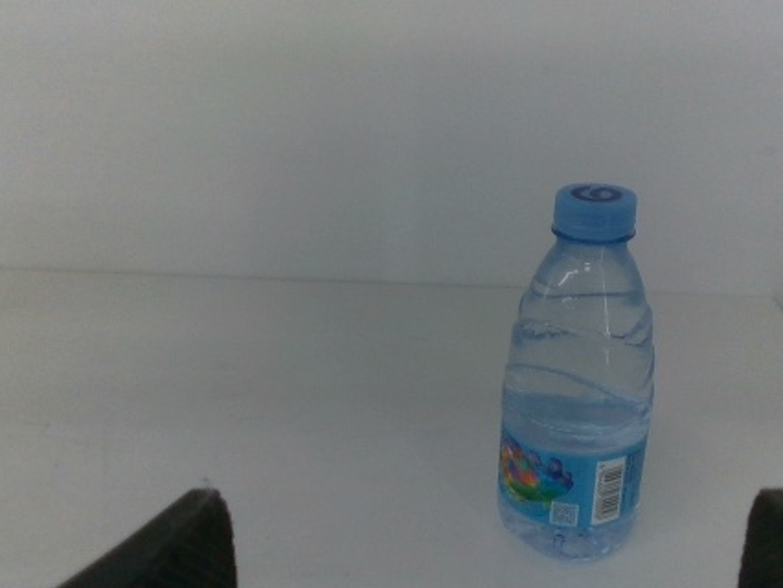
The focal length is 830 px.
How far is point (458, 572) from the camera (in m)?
0.38
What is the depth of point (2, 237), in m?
0.66
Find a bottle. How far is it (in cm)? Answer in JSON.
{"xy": [578, 384], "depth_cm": 34.2}
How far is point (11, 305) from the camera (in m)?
0.60
